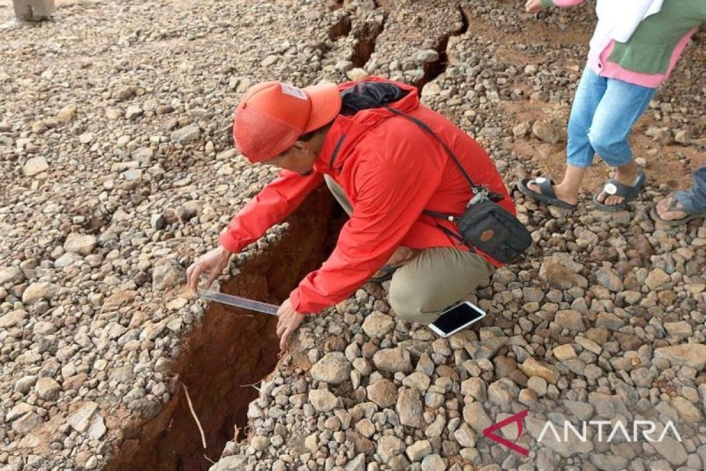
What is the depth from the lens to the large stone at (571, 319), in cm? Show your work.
Edges: (554, 320), (583, 320)
Actual span across the line of sight: about 11.4 cm
Span in pixels = 583 - 554 = 29 px
Focal length: about 580 px
Depth = focal length * actual span / span in pixels = 580 * 11.4 / 29 = 228.0 cm
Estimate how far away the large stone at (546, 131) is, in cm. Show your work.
Edges: (533, 123), (561, 140)
Actual span across the line of sight: about 18.5 cm
Span in pixels = sqrt((561 - 533)^2 + (140 - 123)^2) = 33 px
Depth = focal length * actual span / span in pixels = 580 * 18.5 / 33 = 325.2 cm
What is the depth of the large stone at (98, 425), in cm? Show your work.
Edges: (101, 415), (90, 439)
Actual span across the line of sight: about 9.4 cm
Span in pixels = sqrt((101 - 90)^2 + (439 - 415)^2) = 26 px
Depth = focal length * actual span / span in pixels = 580 * 9.4 / 26 = 209.7 cm
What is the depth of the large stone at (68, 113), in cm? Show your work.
Edges: (57, 120), (77, 107)
Actual span across the line of sight: about 14.9 cm
Span in pixels = sqrt((77 - 57)^2 + (120 - 107)^2) = 24 px
Depth = focal length * actual span / span in pixels = 580 * 14.9 / 24 = 360.1 cm
